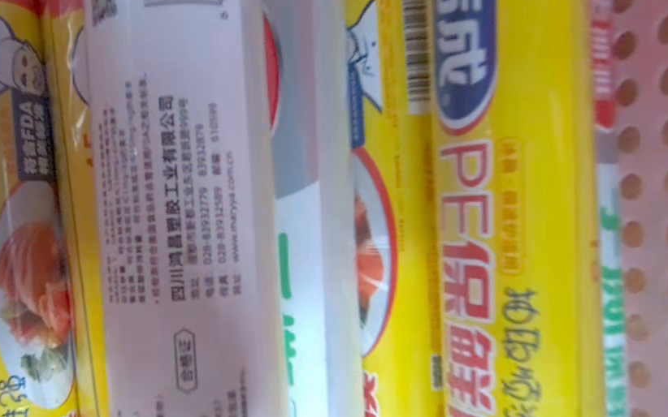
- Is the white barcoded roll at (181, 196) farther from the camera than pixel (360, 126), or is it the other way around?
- pixel (360, 126)
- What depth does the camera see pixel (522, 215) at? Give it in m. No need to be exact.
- about 0.16 m
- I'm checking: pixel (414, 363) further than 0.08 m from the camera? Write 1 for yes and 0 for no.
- 1
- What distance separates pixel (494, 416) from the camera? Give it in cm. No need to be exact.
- about 16 cm
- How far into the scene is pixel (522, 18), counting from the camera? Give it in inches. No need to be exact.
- about 6 in
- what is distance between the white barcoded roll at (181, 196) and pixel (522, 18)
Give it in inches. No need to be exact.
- about 4 in
